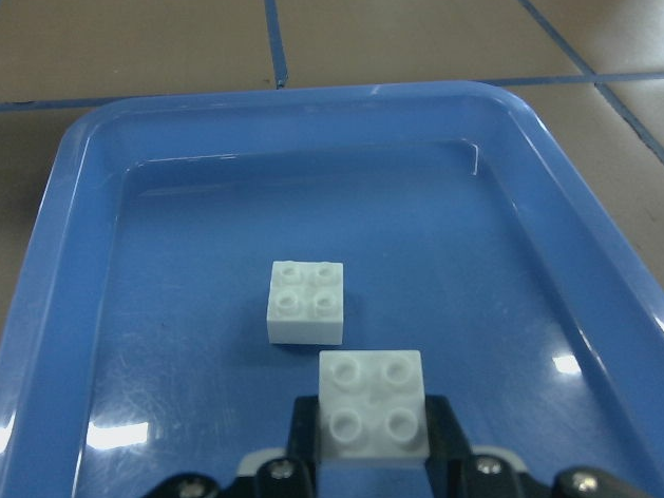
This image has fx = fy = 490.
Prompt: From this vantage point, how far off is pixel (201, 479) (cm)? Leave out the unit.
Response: 10.8

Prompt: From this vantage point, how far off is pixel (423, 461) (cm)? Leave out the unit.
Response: 12.7

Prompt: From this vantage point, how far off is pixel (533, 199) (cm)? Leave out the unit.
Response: 26.7

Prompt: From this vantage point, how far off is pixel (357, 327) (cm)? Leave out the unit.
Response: 22.4

